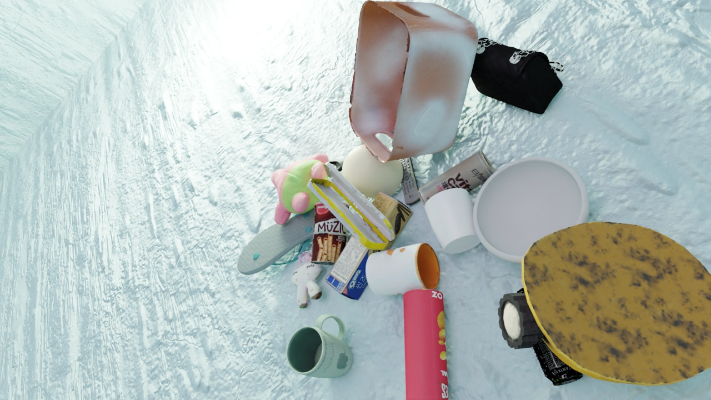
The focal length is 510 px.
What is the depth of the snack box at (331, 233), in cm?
102.5
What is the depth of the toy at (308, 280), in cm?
105.4
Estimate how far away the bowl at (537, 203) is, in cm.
80.3
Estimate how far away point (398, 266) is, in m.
0.854
